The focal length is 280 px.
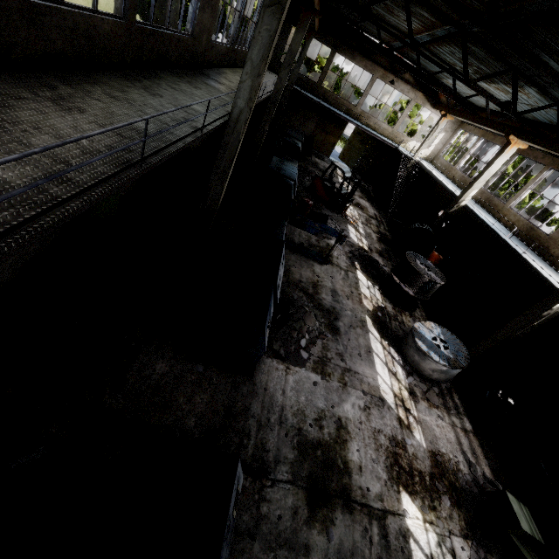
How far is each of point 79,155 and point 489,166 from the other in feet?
63.0

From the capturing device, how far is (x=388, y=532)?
5.75m

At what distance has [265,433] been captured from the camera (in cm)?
610

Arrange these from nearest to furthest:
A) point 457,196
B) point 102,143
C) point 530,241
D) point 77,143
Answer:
point 77,143, point 102,143, point 530,241, point 457,196

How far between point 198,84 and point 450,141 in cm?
2597

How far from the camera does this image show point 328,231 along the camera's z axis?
11414 mm

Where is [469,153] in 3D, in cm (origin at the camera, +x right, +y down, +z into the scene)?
(1546, -1027, 2275)

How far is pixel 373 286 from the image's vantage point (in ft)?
42.8

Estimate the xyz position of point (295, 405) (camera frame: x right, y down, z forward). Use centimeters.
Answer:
(40, 312, 691)

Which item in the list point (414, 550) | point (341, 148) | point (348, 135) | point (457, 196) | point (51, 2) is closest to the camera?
point (51, 2)

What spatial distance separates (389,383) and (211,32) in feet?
46.5

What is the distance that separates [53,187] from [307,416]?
6.56 m

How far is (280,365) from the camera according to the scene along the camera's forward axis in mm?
7582

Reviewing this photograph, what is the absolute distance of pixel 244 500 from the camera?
5.09 m

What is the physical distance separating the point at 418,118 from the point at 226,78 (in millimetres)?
45120

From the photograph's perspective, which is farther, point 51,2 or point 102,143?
point 51,2

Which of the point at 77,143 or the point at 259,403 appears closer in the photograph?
the point at 77,143

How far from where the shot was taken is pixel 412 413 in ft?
27.6

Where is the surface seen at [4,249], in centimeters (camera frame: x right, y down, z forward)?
(-211, -23, 215)

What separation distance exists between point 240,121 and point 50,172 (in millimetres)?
5505

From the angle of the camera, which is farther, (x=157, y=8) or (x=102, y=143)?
(x=157, y=8)

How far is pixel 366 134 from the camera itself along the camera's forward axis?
2788 centimetres

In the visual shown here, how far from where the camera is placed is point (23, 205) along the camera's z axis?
2521 mm
